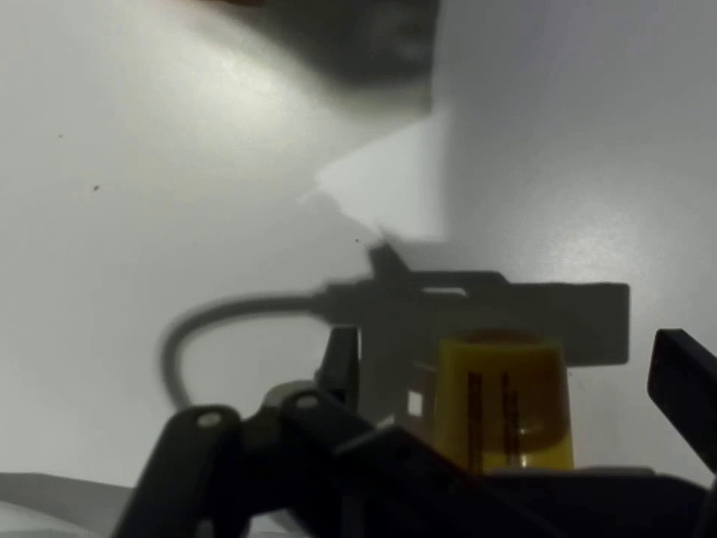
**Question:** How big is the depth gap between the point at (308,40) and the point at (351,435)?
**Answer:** 6.9 centimeters

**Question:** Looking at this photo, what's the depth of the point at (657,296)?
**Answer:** 17.8 centimeters

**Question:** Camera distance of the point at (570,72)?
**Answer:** 16.6 centimeters

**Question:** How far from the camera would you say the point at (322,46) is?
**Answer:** 16.9 centimeters

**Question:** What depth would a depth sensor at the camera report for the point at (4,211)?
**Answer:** 18.6 centimeters

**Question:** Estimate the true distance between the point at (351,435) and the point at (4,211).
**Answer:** 14.9 centimeters

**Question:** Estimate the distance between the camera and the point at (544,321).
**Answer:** 18.3 centimeters

